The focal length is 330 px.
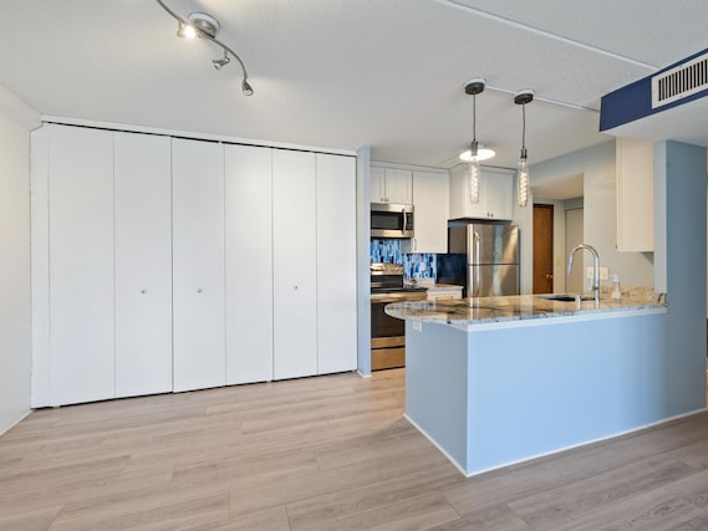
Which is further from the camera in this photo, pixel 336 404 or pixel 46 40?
pixel 336 404

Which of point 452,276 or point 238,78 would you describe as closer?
point 238,78

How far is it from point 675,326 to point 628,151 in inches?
56.7

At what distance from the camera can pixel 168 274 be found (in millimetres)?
3063

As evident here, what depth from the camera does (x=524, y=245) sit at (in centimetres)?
425

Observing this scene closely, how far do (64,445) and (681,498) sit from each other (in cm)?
366

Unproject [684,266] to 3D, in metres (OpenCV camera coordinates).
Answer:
(2.53, 0.01, 2.46)

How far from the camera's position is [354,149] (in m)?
3.53

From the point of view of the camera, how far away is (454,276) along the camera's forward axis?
4264mm

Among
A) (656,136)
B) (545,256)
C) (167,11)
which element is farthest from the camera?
(545,256)

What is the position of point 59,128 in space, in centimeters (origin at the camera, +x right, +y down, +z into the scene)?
(-240, -112, 279)

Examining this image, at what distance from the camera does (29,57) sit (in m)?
1.96

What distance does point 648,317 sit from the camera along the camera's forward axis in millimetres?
2352

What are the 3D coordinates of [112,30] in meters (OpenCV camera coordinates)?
(-1.21, -1.18, 1.71)

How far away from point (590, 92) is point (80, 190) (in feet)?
13.1

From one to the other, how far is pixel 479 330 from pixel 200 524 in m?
1.68

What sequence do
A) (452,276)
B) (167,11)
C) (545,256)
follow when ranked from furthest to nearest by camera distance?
(545,256), (452,276), (167,11)

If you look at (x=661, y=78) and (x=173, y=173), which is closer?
(x=661, y=78)

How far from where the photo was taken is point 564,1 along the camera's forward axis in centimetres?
144

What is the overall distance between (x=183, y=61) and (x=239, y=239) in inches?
62.6

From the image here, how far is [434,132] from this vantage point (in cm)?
301

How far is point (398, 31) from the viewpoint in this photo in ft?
5.46

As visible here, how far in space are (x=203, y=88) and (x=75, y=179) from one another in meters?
1.49
